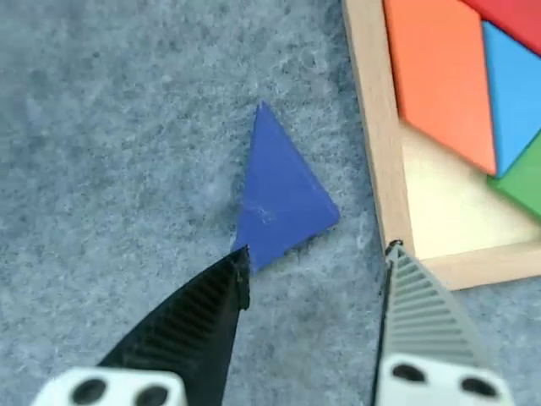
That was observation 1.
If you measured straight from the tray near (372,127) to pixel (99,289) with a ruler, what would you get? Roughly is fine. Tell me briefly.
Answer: About 5 inches, straight-line.
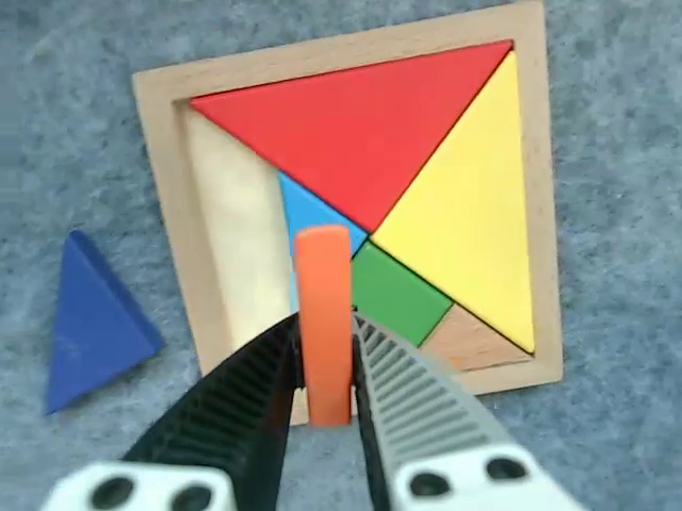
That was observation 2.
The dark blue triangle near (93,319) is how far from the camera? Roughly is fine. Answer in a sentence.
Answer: The camera is 6 inches from the dark blue triangle near (93,319).
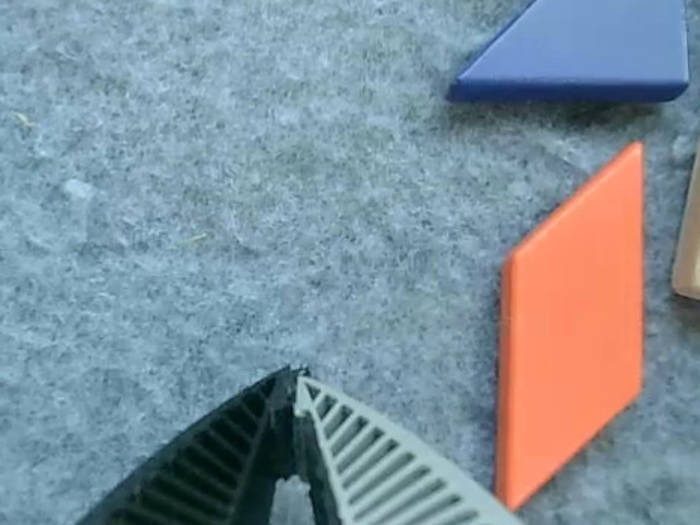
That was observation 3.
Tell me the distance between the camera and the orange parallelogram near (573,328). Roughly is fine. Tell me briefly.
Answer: It's 5 inches away.
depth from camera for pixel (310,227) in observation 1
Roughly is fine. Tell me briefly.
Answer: 5 inches, roughly.
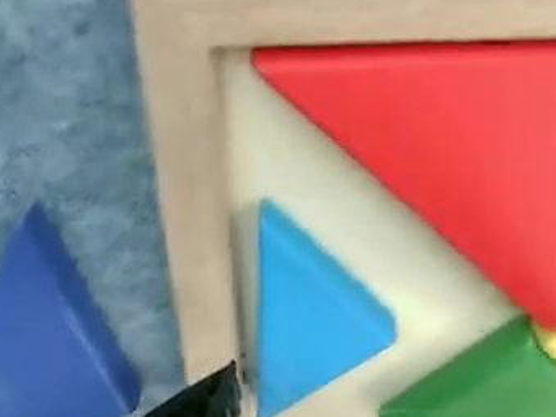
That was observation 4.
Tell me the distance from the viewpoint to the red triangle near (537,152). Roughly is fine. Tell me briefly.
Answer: 4 inches or so.
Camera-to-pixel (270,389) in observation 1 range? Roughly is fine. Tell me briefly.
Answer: I'd estimate 6 inches.
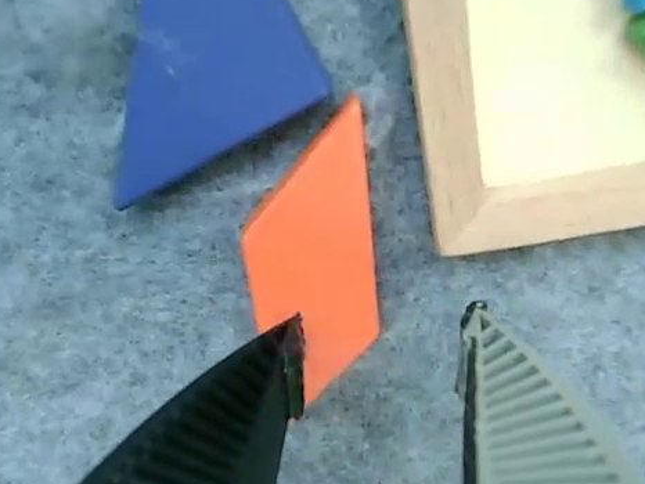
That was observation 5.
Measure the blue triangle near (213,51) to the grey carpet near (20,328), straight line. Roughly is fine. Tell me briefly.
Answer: Just about 3 inches.
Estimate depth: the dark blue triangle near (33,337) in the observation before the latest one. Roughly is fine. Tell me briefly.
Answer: Roughly 5 inches from the viewpoint.
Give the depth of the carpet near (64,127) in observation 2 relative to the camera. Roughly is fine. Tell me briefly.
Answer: Roughly 6 inches.
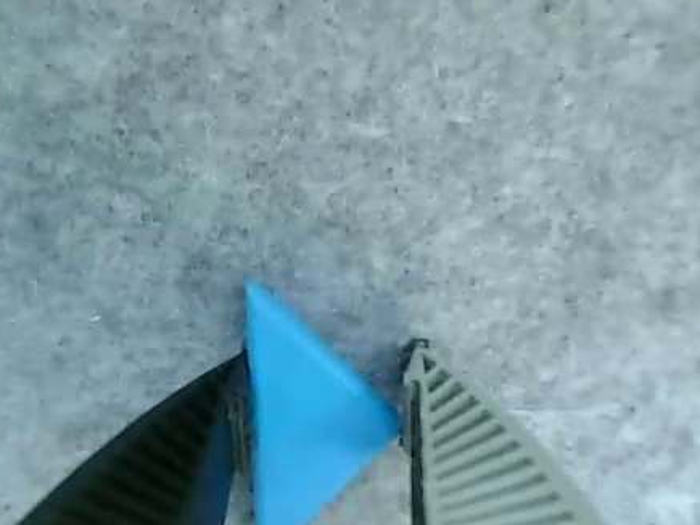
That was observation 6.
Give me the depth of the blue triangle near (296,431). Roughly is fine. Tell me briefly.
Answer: Close to 5 inches.
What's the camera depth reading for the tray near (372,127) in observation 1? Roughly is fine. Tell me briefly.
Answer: 5 inches.
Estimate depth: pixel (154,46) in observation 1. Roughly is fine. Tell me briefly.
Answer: Depth: 5 inches.
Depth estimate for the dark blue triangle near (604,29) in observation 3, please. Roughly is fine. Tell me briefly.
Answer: I'd say 5 inches.
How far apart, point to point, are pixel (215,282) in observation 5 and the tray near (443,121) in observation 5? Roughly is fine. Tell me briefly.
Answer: I get 2 inches.
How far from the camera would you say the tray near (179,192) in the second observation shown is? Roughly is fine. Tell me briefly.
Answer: 6 inches from the camera.
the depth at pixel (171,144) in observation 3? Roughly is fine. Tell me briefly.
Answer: About 5 inches.
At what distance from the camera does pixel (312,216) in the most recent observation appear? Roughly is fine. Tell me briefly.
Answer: Estimated at 5 inches.
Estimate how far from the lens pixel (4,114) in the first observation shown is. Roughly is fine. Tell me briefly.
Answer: Roughly 5 inches.
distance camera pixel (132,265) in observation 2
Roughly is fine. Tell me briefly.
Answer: About 6 inches from the camera.
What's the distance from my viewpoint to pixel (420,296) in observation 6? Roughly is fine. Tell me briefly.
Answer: 5 inches, roughly.
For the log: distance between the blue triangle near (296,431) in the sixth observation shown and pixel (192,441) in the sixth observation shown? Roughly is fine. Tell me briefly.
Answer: Around 1 inch, point to point.
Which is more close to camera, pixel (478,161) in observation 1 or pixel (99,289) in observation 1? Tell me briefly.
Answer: Pixel (478,161) in observation 1, by the look of it.
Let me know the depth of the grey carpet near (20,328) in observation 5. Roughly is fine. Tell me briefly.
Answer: That's 6 inches.
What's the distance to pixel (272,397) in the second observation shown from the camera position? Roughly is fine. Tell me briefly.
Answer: Around 4 inches.
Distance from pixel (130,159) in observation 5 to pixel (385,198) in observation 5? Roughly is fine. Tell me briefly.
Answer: I'd say 2 inches.
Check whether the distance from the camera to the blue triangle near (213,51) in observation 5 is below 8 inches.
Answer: yep
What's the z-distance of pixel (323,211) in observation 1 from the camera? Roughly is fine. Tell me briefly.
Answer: 5 inches.
